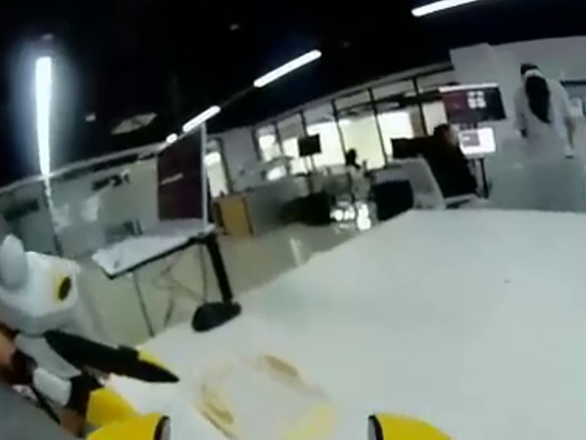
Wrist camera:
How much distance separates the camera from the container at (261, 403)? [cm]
33.1 centimetres
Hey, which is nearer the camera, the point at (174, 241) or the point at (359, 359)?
the point at (359, 359)
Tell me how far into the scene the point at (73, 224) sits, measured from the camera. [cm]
415.5 centimetres
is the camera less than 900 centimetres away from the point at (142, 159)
yes
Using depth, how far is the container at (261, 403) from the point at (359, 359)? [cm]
13.5 centimetres
